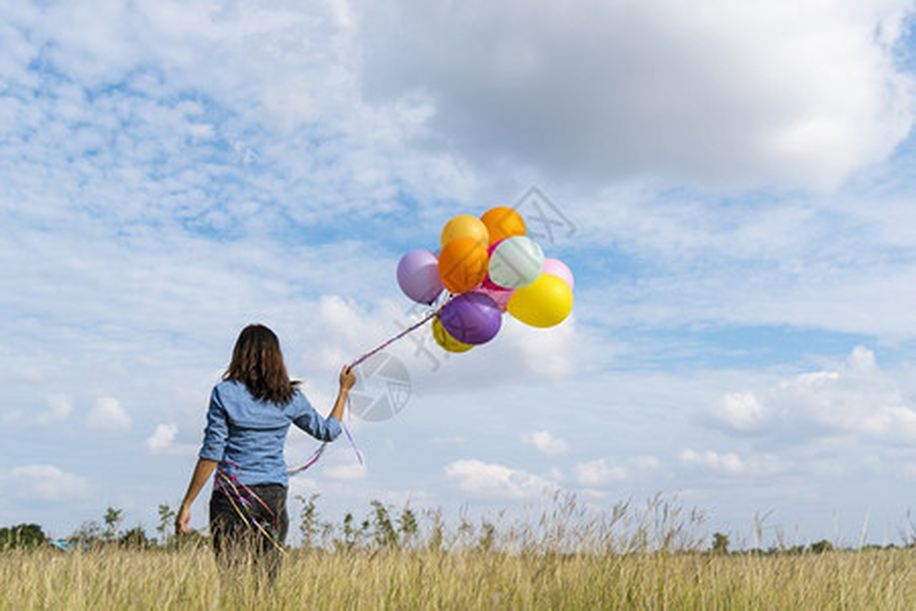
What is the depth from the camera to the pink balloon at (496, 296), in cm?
668.0
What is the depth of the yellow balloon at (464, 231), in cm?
638.3
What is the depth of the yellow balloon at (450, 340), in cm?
678.5
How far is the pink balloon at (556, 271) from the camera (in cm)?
674.0
